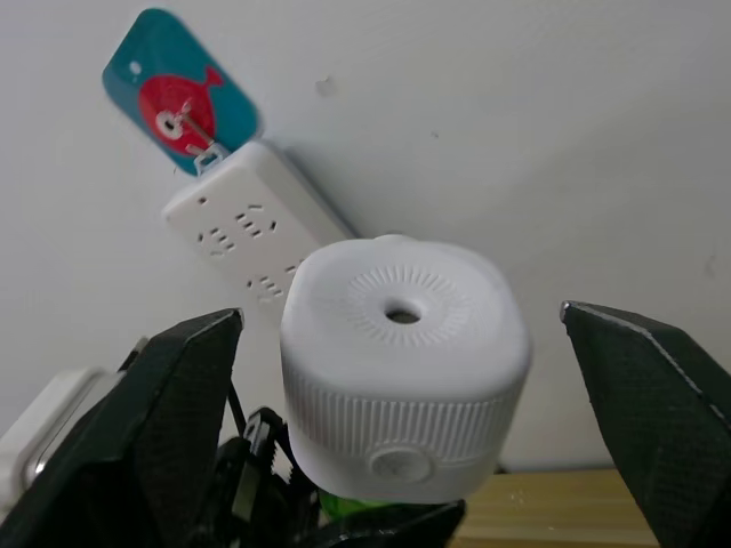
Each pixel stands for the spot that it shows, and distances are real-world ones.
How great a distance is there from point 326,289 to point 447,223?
170 millimetres

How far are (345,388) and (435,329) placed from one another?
2.3 centimetres

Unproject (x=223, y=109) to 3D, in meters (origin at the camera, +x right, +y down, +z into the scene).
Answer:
(-0.079, -0.091, 0.248)

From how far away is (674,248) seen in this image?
0.226 meters

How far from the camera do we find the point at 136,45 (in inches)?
9.30

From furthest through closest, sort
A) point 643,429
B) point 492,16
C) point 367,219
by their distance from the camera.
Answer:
point 367,219 > point 492,16 > point 643,429

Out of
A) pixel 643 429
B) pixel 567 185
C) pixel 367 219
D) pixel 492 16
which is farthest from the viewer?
pixel 367 219

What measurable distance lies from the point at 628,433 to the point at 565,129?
16.6 centimetres

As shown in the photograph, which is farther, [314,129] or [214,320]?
[314,129]

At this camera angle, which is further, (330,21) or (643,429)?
(330,21)

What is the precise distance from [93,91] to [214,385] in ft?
0.845

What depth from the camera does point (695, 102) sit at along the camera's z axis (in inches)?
7.23

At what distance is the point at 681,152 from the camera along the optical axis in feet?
0.646

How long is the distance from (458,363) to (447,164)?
171 millimetres

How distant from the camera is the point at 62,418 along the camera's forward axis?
12.9cm

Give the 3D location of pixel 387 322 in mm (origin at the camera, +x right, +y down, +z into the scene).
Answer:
(5, 11, 93)

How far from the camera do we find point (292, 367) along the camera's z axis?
0.087 metres

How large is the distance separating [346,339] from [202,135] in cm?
21.4

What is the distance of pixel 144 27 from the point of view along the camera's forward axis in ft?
0.752

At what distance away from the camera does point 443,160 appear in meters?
0.233

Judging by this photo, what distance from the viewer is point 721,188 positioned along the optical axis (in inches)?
7.92

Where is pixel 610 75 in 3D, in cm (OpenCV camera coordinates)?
(10.5, -8.4, 18.7)
